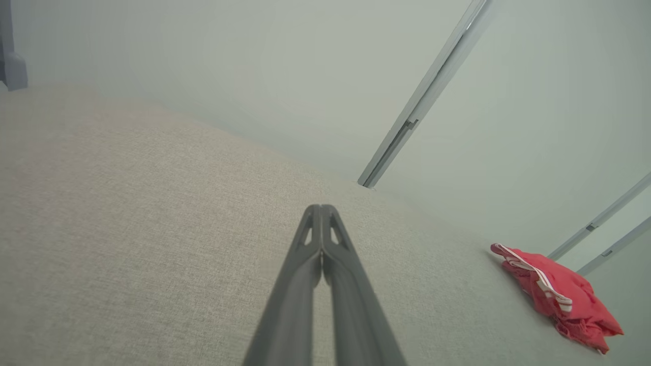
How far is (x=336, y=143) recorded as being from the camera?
0.764 meters

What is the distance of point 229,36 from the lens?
0.581m

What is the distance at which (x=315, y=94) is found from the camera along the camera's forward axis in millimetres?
678

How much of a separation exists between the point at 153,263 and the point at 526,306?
1.898 feet

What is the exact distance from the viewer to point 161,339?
160 mm

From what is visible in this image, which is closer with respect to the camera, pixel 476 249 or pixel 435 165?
pixel 476 249

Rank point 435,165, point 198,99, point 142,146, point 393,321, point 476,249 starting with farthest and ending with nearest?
1. point 435,165
2. point 198,99
3. point 476,249
4. point 142,146
5. point 393,321

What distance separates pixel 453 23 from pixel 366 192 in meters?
0.523

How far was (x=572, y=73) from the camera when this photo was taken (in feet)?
2.310

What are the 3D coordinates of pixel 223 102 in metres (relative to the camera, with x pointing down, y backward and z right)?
(-0.247, -0.659, -0.276)

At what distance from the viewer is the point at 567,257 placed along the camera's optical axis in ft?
3.709

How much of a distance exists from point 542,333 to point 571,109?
0.766 m

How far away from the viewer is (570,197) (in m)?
0.954

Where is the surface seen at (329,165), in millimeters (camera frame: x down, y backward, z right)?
(-93, -800, 11)

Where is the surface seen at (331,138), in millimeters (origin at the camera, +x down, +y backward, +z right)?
(-170, -754, 15)

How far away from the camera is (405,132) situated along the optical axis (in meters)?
0.779

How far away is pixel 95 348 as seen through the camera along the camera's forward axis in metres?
0.141

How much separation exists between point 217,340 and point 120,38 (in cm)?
72.5

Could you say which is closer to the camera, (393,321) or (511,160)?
(393,321)

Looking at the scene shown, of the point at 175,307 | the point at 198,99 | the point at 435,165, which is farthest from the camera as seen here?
the point at 435,165

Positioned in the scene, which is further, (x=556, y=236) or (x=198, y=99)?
(x=556, y=236)

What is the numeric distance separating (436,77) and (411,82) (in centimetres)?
7.7

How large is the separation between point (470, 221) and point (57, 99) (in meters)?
1.177
